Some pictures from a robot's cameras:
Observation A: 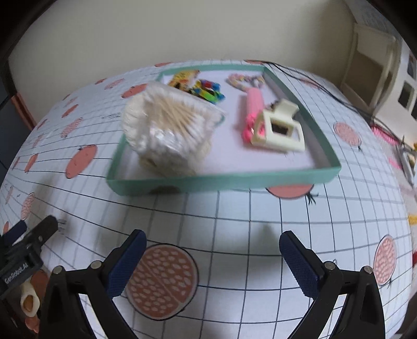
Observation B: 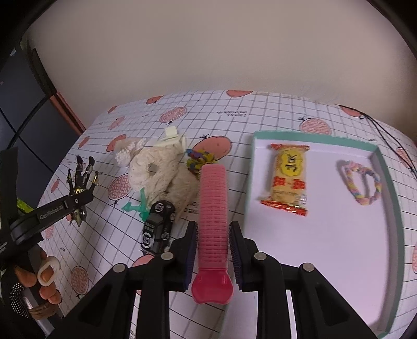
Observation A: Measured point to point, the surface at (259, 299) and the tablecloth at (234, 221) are 2.8 inches apart.
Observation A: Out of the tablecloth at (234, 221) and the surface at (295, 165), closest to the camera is the tablecloth at (234, 221).
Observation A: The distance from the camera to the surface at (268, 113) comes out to 5.2 inches.
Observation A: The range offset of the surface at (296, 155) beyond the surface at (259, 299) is 2.7 inches.
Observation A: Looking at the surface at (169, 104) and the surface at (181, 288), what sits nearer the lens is the surface at (181, 288).
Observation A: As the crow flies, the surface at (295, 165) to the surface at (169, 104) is 5.7 inches.
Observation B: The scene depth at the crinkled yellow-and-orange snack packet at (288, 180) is 6.7 inches.
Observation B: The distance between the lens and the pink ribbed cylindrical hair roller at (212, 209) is 4.4 inches.
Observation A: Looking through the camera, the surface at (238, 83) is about 9.8 inches away.
